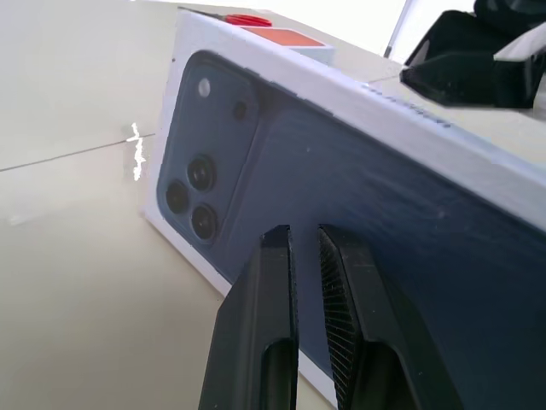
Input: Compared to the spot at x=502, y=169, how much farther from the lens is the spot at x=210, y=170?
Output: 5.8cm
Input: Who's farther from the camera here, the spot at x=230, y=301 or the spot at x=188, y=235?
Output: The spot at x=188, y=235
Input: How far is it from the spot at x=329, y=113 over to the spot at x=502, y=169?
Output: 4.6cm
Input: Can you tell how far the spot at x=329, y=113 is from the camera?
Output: 9.8cm
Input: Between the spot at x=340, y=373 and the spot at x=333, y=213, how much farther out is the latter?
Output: 3.6cm
